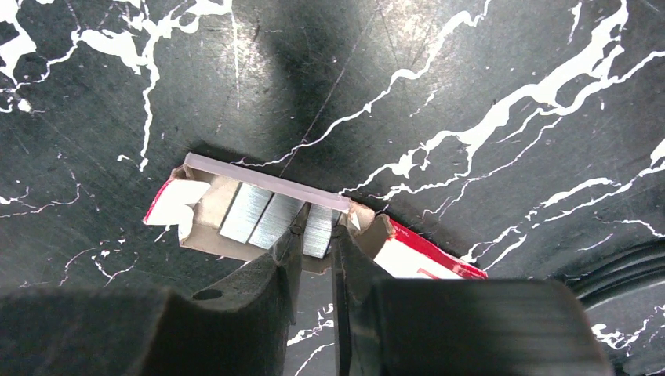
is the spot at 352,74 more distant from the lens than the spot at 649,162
no
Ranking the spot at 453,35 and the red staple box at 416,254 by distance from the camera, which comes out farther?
the red staple box at 416,254
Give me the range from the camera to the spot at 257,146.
13.2 cm
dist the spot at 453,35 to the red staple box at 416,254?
8.7 cm
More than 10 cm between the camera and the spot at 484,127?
yes
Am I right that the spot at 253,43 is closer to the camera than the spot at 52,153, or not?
yes
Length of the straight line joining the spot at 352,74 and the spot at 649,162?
12.8 cm
